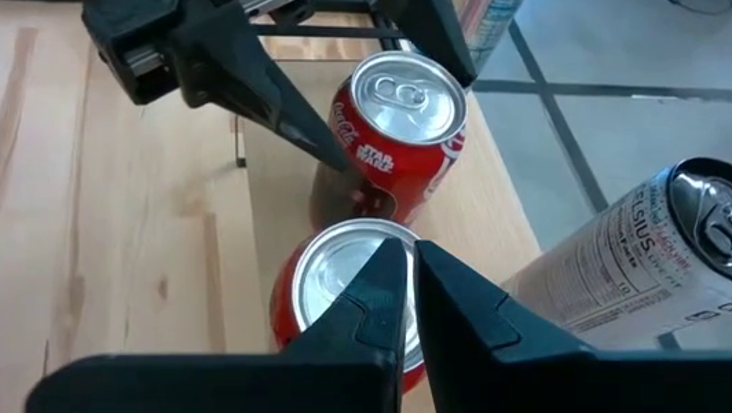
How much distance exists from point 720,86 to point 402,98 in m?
2.84

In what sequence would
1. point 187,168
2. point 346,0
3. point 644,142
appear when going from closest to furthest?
1. point 187,168
2. point 346,0
3. point 644,142

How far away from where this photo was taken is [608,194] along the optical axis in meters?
1.73

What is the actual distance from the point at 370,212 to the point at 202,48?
0.345 ft

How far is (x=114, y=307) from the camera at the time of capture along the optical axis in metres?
0.38

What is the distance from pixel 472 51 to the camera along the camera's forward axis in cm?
29.8

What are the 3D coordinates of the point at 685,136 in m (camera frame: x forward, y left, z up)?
(1.996, -1.477, 0.321)

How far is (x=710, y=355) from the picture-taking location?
0.114 ft

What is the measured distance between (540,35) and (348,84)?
2.29 meters

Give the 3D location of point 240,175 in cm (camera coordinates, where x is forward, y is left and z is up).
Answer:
(46.7, 13.0, 3.3)

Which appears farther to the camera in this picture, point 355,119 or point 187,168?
point 187,168

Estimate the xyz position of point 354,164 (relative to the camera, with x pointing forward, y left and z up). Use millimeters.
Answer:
(202, 5, 19)

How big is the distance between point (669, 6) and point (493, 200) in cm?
306.6

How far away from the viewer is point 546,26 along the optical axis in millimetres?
2210

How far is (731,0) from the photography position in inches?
107.38

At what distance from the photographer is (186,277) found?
40.5 centimetres

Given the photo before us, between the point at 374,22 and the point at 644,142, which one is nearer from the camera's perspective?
the point at 374,22

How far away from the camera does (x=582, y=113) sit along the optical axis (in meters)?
1.93

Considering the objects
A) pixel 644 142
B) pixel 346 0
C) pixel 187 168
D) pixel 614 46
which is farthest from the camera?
pixel 614 46

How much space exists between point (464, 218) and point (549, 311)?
11.4 centimetres

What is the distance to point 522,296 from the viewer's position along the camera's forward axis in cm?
24.1

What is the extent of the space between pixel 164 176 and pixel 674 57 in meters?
2.75
